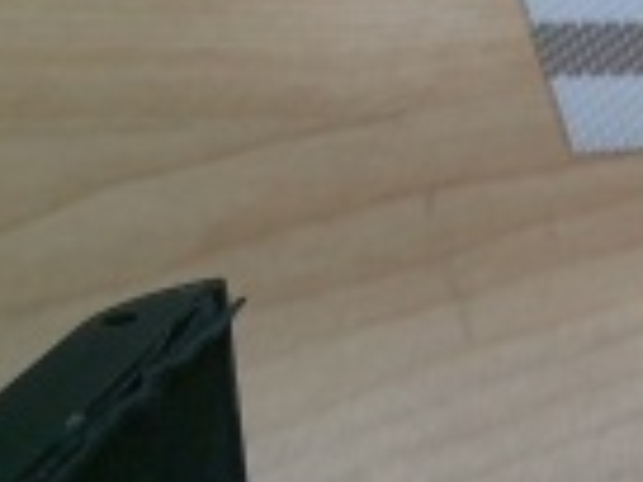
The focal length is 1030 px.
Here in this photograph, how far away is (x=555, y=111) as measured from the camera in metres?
0.151

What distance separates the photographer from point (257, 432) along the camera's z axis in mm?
122

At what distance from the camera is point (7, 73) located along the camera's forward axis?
0.485 feet

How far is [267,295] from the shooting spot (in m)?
0.132

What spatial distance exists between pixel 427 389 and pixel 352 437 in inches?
0.43

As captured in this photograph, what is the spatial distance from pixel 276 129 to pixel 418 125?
2.0cm

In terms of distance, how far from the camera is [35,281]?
132 mm

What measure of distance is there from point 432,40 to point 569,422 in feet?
0.209

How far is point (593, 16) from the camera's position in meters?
0.161

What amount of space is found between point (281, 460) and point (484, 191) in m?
0.047

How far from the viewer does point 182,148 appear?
0.470 ft

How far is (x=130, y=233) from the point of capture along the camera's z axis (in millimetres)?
136

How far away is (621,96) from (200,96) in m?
0.061

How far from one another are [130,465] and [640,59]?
4.41 inches

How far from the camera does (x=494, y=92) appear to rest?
152 mm

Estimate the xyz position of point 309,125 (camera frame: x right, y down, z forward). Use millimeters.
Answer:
(-1, -16, 146)

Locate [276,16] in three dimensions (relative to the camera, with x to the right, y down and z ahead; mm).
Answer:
(-6, -33, 157)

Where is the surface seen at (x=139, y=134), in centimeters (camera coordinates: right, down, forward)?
(-2.2, -1.4, 14.4)
